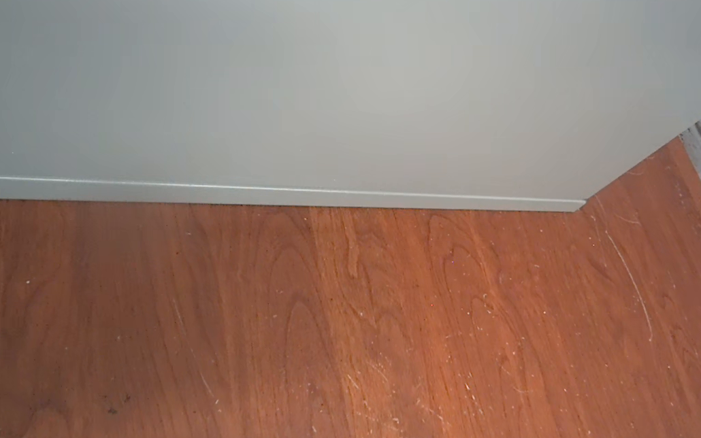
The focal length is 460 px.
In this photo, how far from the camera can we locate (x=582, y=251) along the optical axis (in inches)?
17.25

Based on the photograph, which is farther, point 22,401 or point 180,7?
point 22,401

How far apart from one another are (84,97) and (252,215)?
0.403 ft

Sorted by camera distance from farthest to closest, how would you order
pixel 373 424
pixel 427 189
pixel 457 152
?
pixel 427 189 > pixel 457 152 > pixel 373 424

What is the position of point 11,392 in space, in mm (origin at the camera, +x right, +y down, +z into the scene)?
(-161, 80, 243)

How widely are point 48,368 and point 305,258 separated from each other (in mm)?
150

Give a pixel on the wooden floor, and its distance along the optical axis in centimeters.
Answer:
(337, 356), 30.4 centimeters

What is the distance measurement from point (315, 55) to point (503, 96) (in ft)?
0.40

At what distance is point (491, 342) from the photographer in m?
0.35

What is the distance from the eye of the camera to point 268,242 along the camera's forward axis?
324mm

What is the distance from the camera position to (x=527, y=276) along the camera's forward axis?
1.300 ft

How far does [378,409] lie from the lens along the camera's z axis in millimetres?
296

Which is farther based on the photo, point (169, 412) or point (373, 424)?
point (373, 424)

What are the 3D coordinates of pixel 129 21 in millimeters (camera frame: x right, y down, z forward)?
(-84, -71, 200)

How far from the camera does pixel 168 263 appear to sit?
29.6 cm

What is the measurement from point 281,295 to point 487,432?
174 mm

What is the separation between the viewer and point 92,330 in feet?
0.87

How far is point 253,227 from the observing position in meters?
0.33
